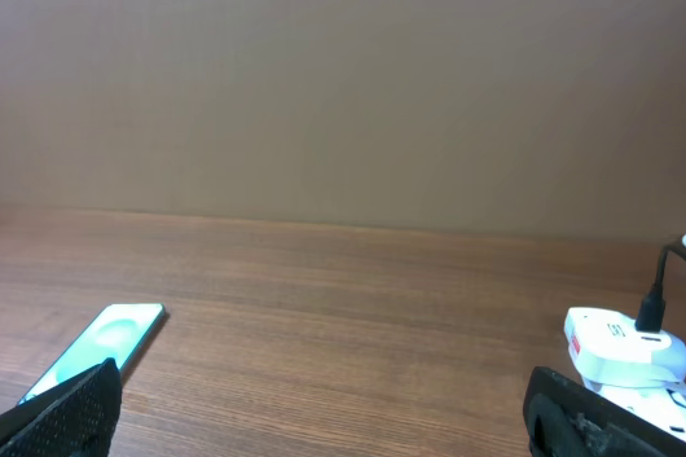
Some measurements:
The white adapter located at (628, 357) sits twenty-nine centimetres from the camera.
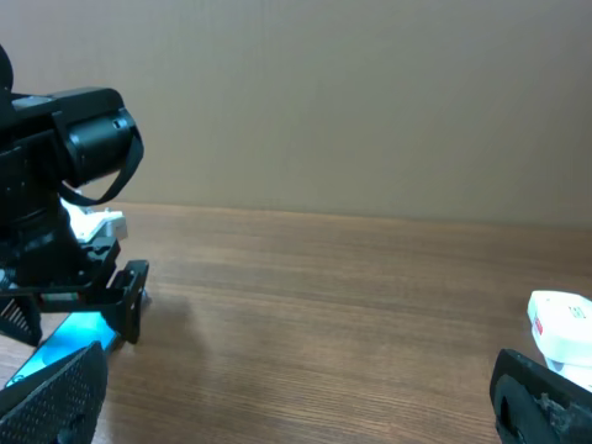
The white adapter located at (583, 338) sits twenty-nine centimetres from the camera.
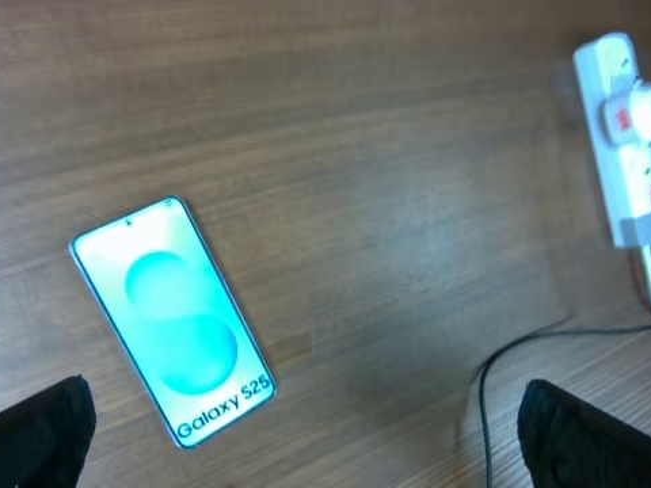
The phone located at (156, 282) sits twenty-six centimetres from the camera.
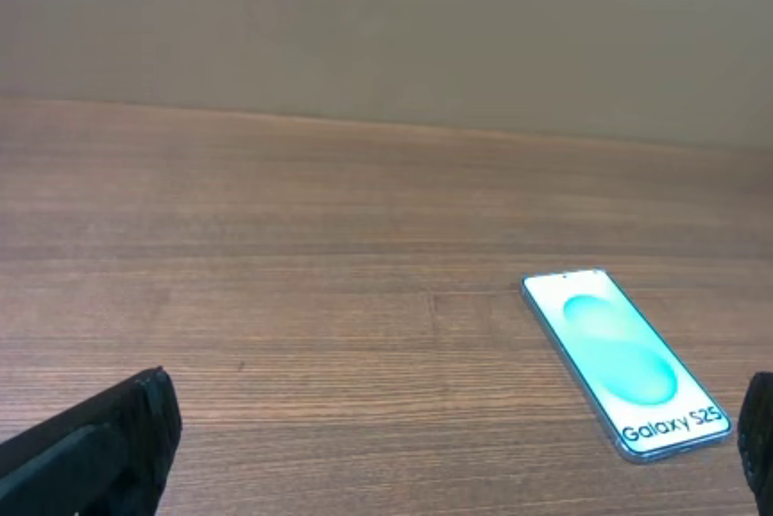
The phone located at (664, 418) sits thirty-two centimetres from the camera.
